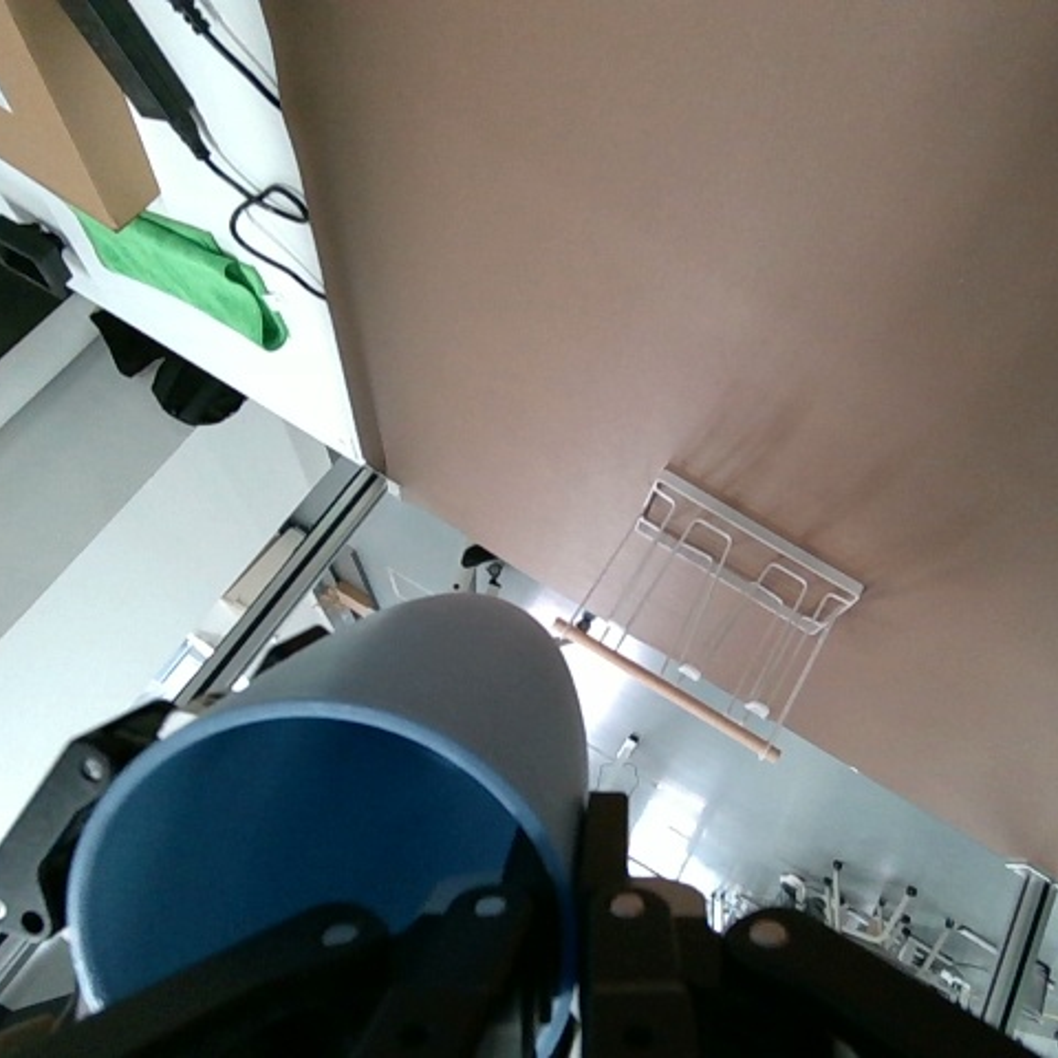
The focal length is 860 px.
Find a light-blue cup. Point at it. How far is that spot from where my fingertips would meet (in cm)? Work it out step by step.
Where the fingertips would meet: at (584, 843), depth: about 16.4 cm
Light-blue cup: at (378, 772), depth: about 21.3 cm
Ahead = object depth - fingertip depth = 21.3 - 16.4 = 4.9 cm
Right of the fingertips: about -5.5 cm
Down from the fingertips: about 0.0 cm
Distance = sqrt(ahead^2 + right^2 + down^2) = sqrt(4.9^2 + (-5.5)^2 + 0.0^2) = 7.4 cm
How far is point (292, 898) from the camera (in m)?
0.175
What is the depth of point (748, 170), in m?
0.496
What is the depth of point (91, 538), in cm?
224.0
